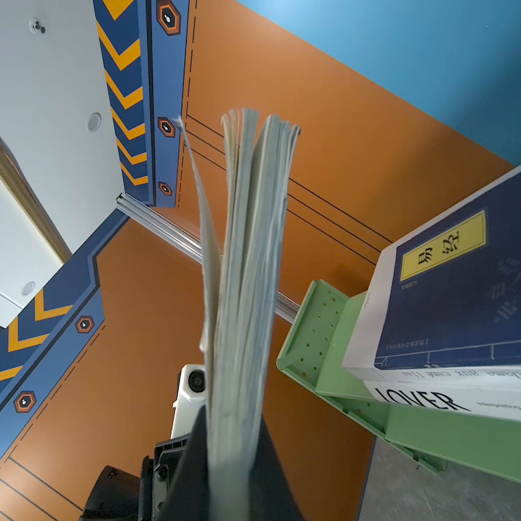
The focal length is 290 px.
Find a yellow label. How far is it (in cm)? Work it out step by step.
Position in the image: (465, 237)
Opposite edges: (400, 274), (486, 226)
Apparent size = sqrt((486 - 400)^2 + (274 - 226)^2) = 98 px
Real size ≈ 9.1 cm
Depth = focal length * real size / apparent size = 290 * 9.1 / 98 = 26.9 cm
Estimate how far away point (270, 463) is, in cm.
6.8
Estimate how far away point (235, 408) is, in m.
0.07
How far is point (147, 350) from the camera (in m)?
0.78
